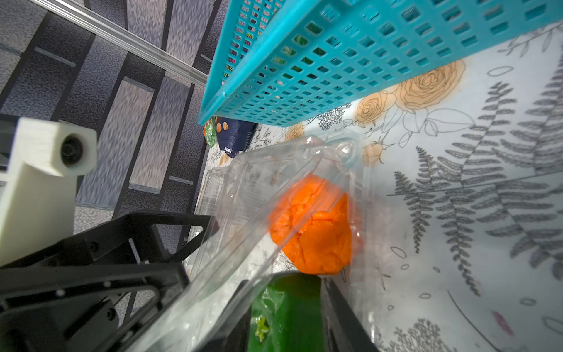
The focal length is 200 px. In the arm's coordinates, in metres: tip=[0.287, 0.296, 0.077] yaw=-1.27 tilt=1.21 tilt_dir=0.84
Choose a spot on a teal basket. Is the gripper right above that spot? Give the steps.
Teal basket: pixel (333, 50)
Where the gripper would land: (368, 289)
Offset right in the picture ≈ 0.047 m (as if seen from straight overhead; perspective puts the point's pixel left of the landing spot)
Offset up in the picture ≈ 0.113 m
Picture right, in the arm's axes = (cos(yaw), sin(yaw)) = (cos(-1.27), sin(-1.27)) = (0.296, -0.955)
Picture up, in the arm's axes = (-sin(yaw), cos(yaw)) = (0.955, 0.296)
Move = offset right × picture right + offset up × picture up = 0.047 × (0.296, -0.955) + 0.113 × (0.955, 0.296) = (0.122, -0.011) m
Target = tip + move = (0.287, 0.296) + (0.122, -0.011) = (0.409, 0.285) m
Length of the move = √(0.122² + (-0.011)²) = 0.122 m
Lined up (within 0.02 m)? 0.122 ≥ 0.02, so no
